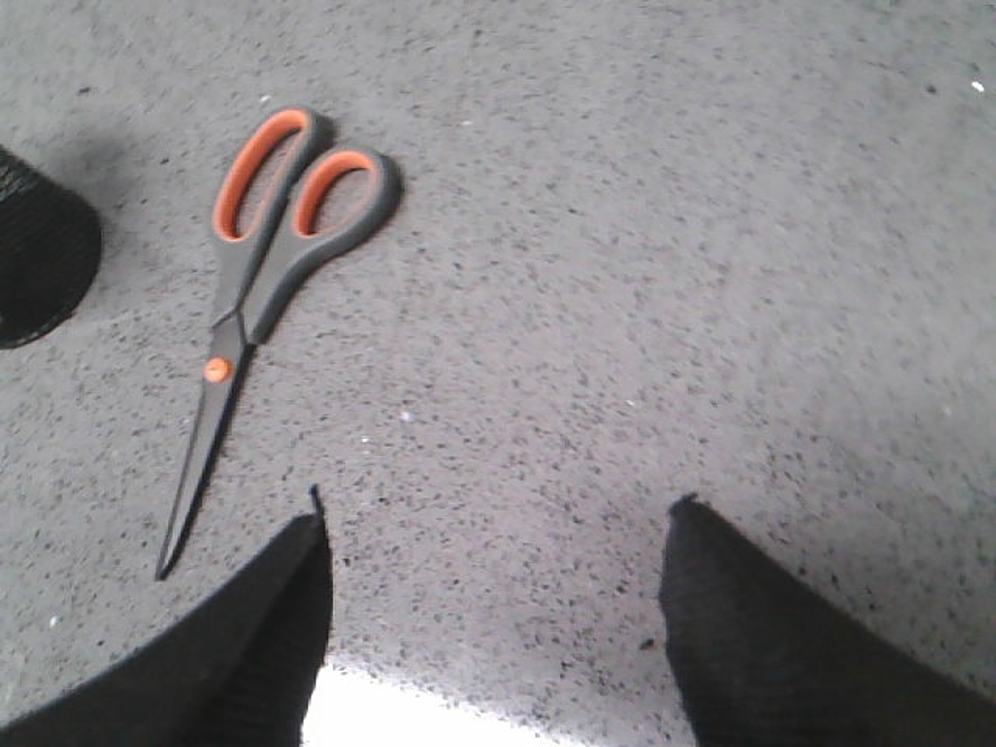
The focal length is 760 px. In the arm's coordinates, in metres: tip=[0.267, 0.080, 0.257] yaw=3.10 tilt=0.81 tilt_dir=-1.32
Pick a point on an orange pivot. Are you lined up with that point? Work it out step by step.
Orange pivot: pixel (220, 369)
Where the gripper would land if lowered straight down: (636, 622)
Offset right in the image ~ -0.151 m
Offset up in the image ~ 0.101 m
Image right, in the arm's axes = (cos(yaw), sin(yaw)) = (cos(3.10), sin(3.10)) = (-0.999, 0.042)
Image up, in the arm's axes = (-sin(yaw), cos(yaw)) = (-0.042, -0.999)
Move = offset right * image right + offset up * image up = -0.151 * (-0.999, 0.042) + 0.101 * (-0.042, -0.999) = (0.147, -0.107) m
New position = tip + move = (0.267, 0.080) + (0.147, -0.107) = (0.414, -0.027) m
Distance to move = sqrt(0.147**2 + (-0.107)**2) = 0.182 m
Lined up (within 0.02 m)? 0.182 >= 0.02, so no
